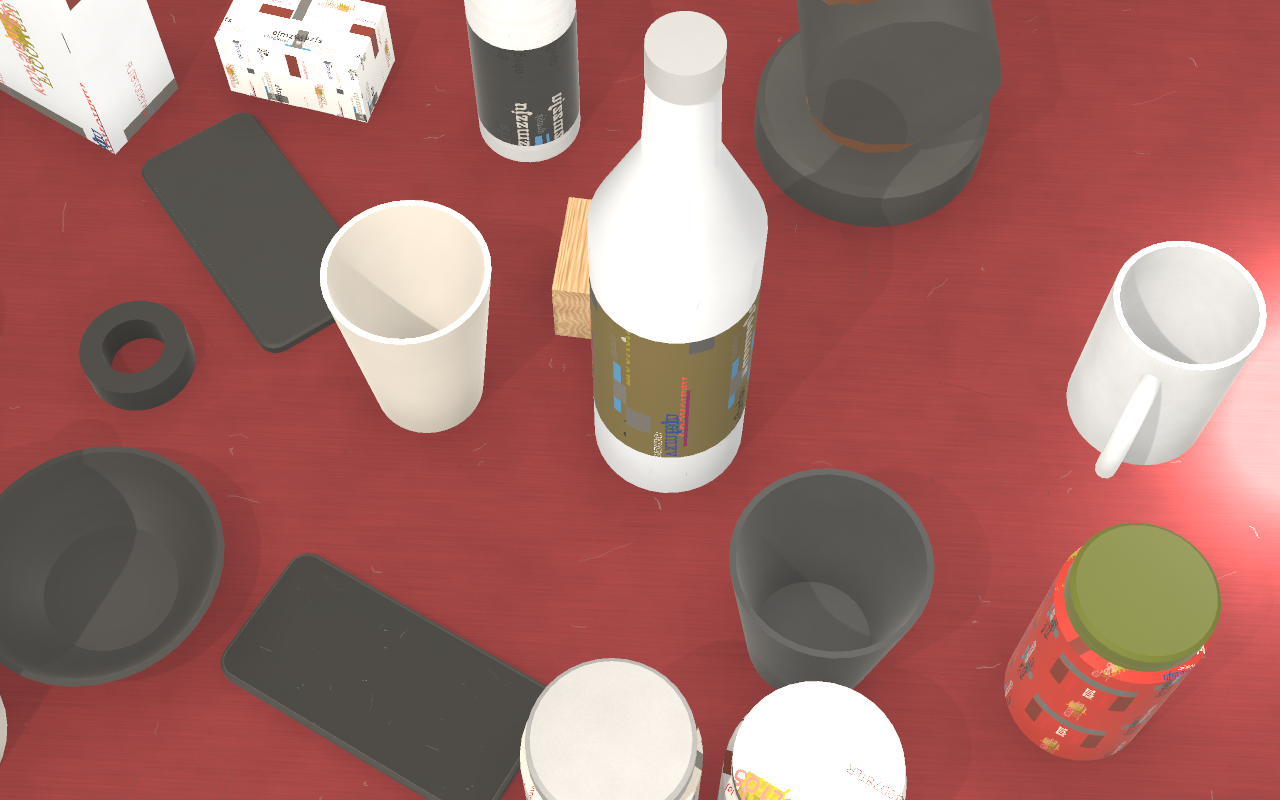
### Which has more distance from the camera: the phone @ x=249, y=226 or the spot at x=376, y=725?
a: the phone @ x=249, y=226
b: the spot at x=376, y=725
a

### Which has more distance from the camera: the spot at x=1144, y=705 or the cup @ x=413, y=295?
a: the cup @ x=413, y=295
b: the spot at x=1144, y=705
a

### Which has more distance from the camera: the spot at x=461, y=1 or the bowl @ x=103, y=565?
a: the bowl @ x=103, y=565
b: the spot at x=461, y=1
b

### Which has more distance from the camera: the spot at x=714, y=317 or the spot at x=241, y=516?
a: the spot at x=241, y=516
b: the spot at x=714, y=317
a

### Estimate the camera's range to the spot at x=340, y=269.
a: 32.3in
b: 21.9in
a

### Can you tell how far the spot at x=64, y=486 is from the camera?
a: 47.8in
b: 33.3in
b

